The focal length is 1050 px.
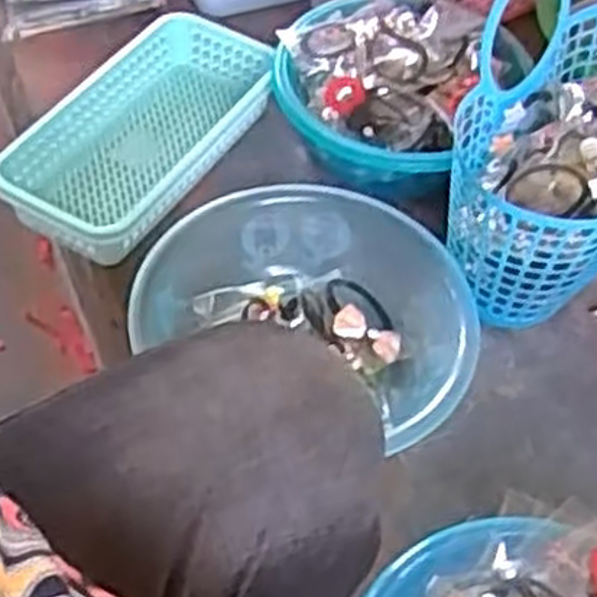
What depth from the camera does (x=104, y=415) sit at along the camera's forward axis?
1.567ft

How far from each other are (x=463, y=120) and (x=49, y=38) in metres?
0.463

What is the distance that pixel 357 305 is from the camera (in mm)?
812

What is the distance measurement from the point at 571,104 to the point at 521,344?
19.3 cm

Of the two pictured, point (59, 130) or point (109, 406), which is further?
point (59, 130)

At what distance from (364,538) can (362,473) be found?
3.4 centimetres

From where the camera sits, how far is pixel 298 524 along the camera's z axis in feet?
1.588

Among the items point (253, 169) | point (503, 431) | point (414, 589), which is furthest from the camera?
point (253, 169)

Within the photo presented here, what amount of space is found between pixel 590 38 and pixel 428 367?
0.306 m

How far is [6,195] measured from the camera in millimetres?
818

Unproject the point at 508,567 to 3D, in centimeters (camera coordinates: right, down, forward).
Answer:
(12.5, 16.0, 62.5)

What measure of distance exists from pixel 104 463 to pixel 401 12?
0.591 m

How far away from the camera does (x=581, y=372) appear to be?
0.812 metres

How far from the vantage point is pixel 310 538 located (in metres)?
0.489

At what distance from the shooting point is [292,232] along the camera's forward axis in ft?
2.744

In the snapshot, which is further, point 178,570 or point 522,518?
point 522,518

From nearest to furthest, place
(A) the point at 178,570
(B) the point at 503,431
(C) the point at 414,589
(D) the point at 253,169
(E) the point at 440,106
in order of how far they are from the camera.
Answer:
(A) the point at 178,570
(C) the point at 414,589
(B) the point at 503,431
(E) the point at 440,106
(D) the point at 253,169

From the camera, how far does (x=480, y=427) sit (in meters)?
0.771

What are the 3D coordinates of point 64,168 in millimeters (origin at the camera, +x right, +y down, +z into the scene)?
(-196, -109, 882)

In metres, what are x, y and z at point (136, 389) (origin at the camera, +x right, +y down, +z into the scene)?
(-0.075, 0.042, 0.487)

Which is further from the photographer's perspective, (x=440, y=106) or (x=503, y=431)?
(x=440, y=106)

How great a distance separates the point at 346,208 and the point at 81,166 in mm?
234

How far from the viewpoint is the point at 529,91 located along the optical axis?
80.8 cm
